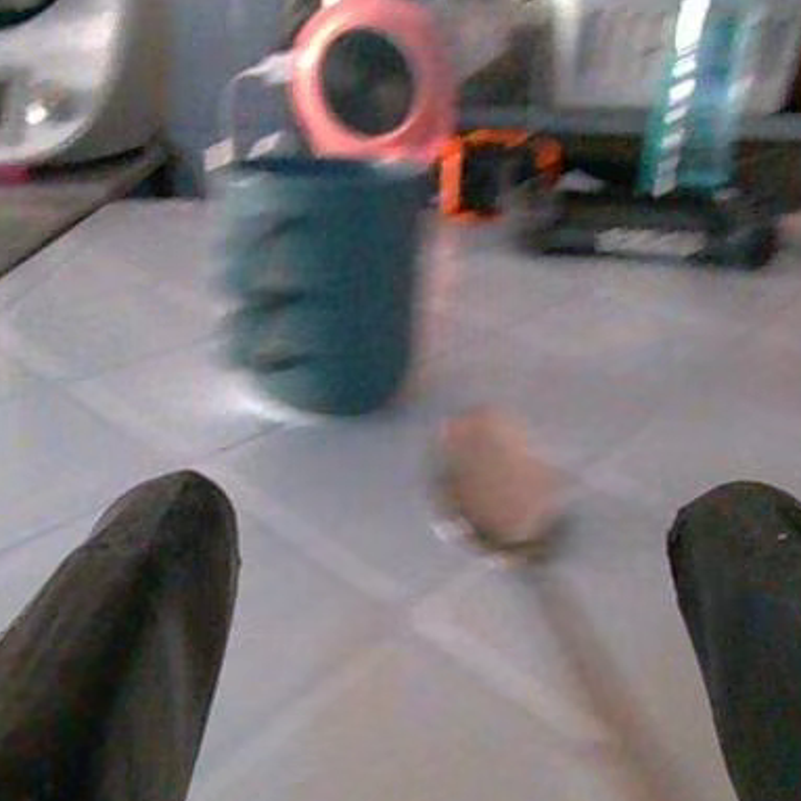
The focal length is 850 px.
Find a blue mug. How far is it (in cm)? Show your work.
Location: (331, 335)
Endpoints: (223, 280), (415, 290)
Size in pixels = √((415 - 223)² + (290 - 280)²) = 192 px
Actual size ≈ 7.2 cm
Distance from the camera = focal length · actual size / size in pixels = 850 · 7.2 / 192 = 31.9 cm
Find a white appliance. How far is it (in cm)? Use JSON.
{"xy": [61, 82], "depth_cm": 79.1}
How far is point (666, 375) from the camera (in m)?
0.40
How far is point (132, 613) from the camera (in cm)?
7.0
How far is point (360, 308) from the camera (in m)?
0.30
